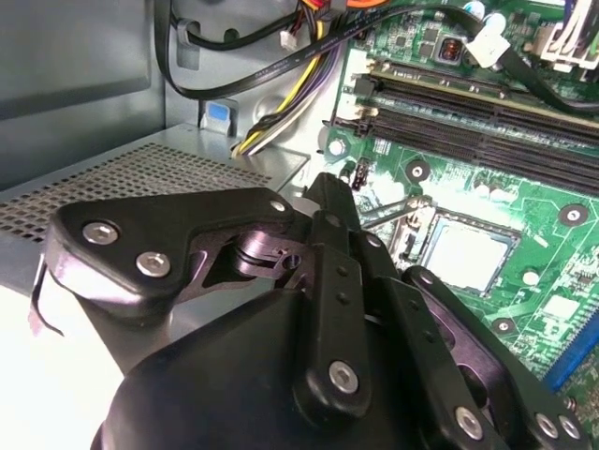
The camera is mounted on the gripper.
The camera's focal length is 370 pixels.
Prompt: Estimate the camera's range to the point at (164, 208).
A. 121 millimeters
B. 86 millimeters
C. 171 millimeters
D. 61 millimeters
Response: B

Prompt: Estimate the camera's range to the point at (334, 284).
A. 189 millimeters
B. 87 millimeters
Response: B

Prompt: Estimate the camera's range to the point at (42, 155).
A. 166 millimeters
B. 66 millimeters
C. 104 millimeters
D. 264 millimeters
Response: A

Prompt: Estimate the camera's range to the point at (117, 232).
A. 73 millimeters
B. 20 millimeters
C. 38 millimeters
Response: A

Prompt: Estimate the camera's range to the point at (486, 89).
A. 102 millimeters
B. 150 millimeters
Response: B

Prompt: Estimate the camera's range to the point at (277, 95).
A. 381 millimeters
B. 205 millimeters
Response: B

